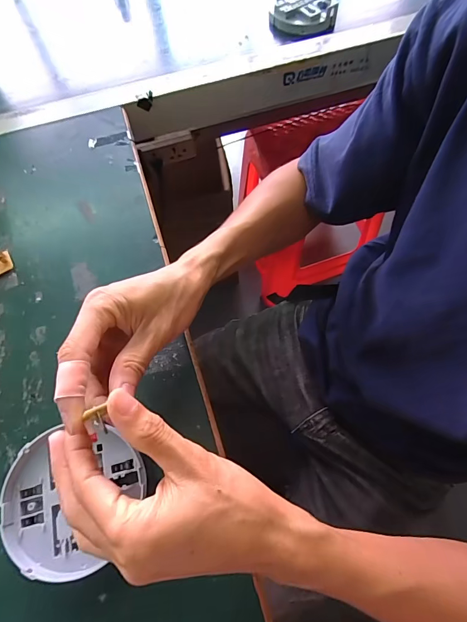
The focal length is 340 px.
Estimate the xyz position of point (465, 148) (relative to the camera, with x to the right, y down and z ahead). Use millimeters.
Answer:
(152, -106, 218)

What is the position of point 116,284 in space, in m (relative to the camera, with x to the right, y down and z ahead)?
(-0.083, -0.019, 0.247)

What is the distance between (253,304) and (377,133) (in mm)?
916

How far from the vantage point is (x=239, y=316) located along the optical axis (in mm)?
1167

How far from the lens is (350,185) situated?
31.6 cm

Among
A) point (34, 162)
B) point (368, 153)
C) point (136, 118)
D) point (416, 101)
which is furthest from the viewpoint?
point (136, 118)

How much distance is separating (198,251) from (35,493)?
0.769 ft

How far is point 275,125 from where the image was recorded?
0.824 m

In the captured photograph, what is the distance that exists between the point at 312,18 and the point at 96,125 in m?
0.362

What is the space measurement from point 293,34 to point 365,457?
0.633 m

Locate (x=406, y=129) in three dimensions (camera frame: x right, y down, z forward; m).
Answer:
(0.132, -0.138, 0.254)

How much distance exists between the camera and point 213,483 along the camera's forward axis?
0.197m

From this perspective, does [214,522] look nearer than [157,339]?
Yes

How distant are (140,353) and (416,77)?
273 mm

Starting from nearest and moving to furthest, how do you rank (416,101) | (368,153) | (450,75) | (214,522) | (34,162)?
(214,522), (450,75), (416,101), (368,153), (34,162)

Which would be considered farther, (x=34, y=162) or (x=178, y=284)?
(x=34, y=162)

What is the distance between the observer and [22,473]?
276mm

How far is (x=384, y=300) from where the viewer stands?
315 mm

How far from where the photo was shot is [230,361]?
1.859 ft

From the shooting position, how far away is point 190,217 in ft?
2.823

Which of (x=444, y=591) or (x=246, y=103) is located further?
(x=246, y=103)

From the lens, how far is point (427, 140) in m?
0.247

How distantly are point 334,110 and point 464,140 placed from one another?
74.0 centimetres
